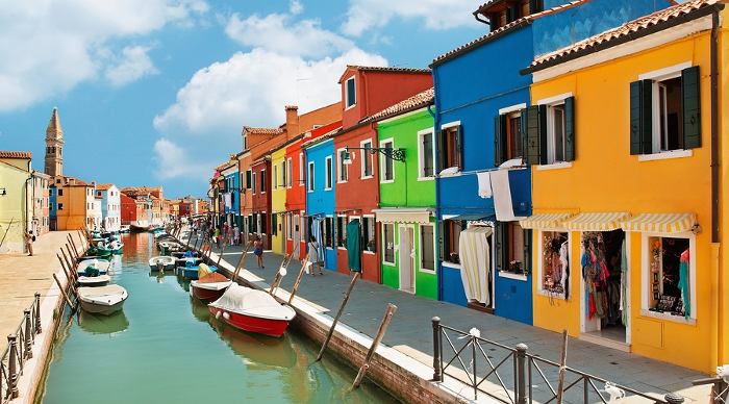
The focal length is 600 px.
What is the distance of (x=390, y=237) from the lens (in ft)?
65.4

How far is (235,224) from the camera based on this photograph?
4775cm

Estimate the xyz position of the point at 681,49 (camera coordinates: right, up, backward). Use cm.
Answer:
(494, 238, -927)

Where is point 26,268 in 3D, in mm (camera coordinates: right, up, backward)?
(-17605, -3445, -31000)

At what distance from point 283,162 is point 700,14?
2585cm

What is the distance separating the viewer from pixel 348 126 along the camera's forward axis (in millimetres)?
23672

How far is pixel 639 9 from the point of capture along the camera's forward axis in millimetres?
13555

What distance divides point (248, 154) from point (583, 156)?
33.1 metres

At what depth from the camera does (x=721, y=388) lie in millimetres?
6070

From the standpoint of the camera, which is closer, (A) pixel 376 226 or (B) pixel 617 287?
(B) pixel 617 287

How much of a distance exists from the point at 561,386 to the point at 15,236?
43.9 m

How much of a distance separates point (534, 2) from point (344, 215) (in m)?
11.6

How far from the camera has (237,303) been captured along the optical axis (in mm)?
17078

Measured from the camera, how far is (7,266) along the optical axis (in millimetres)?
32031

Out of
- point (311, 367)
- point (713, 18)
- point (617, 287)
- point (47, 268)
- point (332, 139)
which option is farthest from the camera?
point (47, 268)

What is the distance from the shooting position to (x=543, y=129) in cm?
1220

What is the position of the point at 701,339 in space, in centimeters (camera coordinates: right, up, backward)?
(510, -209, -900)

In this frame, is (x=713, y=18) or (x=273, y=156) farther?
(x=273, y=156)

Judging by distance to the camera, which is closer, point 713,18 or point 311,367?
point 713,18

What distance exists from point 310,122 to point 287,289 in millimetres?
15616

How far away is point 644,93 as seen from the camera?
991 centimetres

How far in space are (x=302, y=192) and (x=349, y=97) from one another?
7198 millimetres

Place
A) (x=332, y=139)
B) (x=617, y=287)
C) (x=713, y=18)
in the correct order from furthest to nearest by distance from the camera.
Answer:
1. (x=332, y=139)
2. (x=617, y=287)
3. (x=713, y=18)
